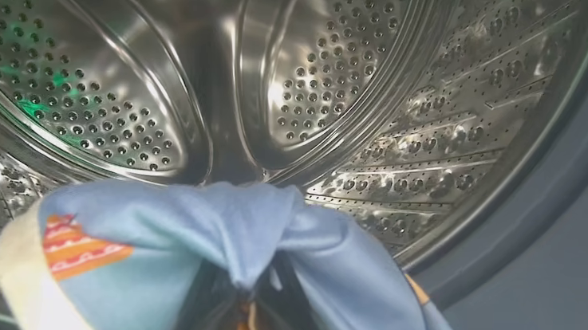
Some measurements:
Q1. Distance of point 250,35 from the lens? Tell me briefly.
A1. Roughly 397 mm from the viewpoint.

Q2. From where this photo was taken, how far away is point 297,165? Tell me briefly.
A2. Roughly 491 mm from the viewpoint.

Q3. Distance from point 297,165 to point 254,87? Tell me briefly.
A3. roughly 116 mm

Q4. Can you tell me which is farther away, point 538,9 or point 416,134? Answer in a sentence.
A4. It's point 416,134.

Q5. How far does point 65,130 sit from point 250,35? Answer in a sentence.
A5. They're about 222 mm apart.

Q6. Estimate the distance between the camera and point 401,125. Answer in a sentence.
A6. I'd say 442 mm.

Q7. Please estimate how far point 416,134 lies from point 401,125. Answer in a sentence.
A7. It comes to 28 mm.

